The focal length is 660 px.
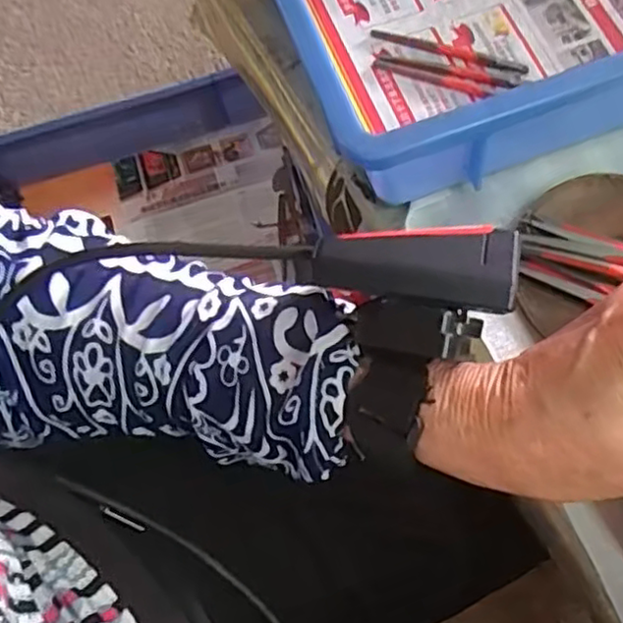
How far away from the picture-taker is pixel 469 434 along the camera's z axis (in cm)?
20.8

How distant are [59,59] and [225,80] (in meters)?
0.624

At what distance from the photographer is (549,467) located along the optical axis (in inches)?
7.75

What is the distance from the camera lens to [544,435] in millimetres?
195

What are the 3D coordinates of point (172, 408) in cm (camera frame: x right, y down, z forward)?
(-4.8, 3.7, 26.8)

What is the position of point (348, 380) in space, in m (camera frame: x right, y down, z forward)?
(0.015, 0.024, 0.228)

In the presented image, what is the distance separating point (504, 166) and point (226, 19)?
0.238 metres

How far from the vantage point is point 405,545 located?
0.383m

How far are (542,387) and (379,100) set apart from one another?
0.870 ft

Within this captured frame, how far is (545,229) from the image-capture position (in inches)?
12.96

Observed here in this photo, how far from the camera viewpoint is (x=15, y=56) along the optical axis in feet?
4.033

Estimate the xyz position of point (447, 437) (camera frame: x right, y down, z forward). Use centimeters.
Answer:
(4.6, 4.2, 21.3)

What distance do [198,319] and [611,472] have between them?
6.10 inches

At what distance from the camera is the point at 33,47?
4.024ft

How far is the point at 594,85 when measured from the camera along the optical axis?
303 millimetres

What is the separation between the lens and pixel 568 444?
7.59 inches
